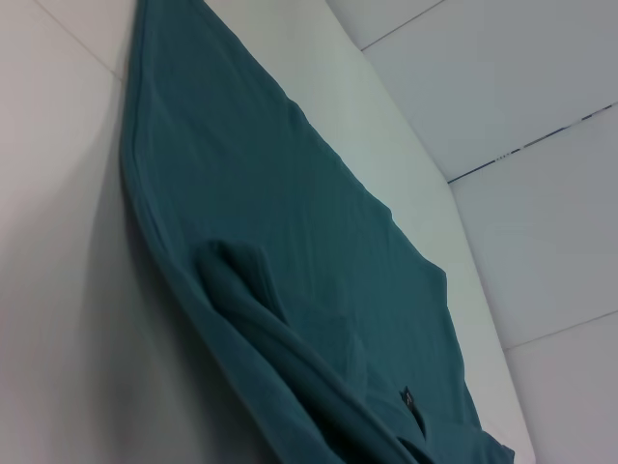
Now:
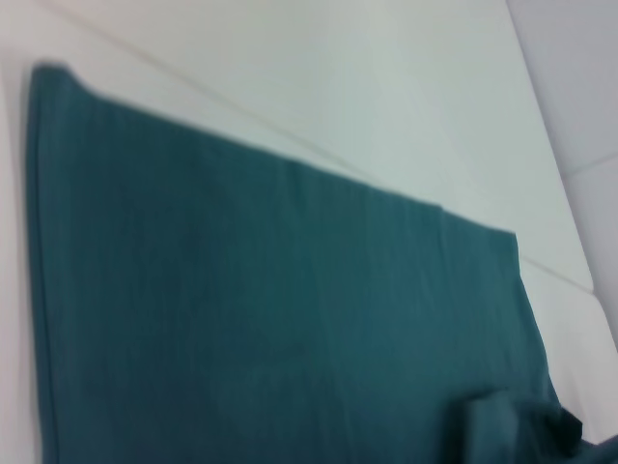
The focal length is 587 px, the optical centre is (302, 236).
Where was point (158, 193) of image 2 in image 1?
[191, 252]
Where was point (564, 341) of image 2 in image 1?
out of view
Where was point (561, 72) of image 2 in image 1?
[501, 255]
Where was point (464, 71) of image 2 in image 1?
[425, 234]
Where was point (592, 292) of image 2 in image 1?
out of view
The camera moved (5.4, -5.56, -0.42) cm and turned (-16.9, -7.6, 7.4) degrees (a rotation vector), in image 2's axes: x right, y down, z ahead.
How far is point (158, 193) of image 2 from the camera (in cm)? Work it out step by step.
Match in image 1: (191, 252)
Lens distortion: small
Without the rotation = (191, 252) rotated by (16.9, 7.6, -7.4) degrees = (260, 86)
Disparity in y = 86 - 193 = -107 px
Pixels from centre = 86 - 236 = -150 px
Depth = (focal length × move down - pixels from centre × move ahead) / disparity = (587 × (-5.56) - (-150) × (-0.42)) / (-107) = (-3263.72 - 63) / (-107) = -3326.72 / (-107) = 31.1 cm
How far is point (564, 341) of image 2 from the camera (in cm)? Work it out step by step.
Match in image 1: out of view, so can't triangulate
Estimated depth ≈ 68.9 cm
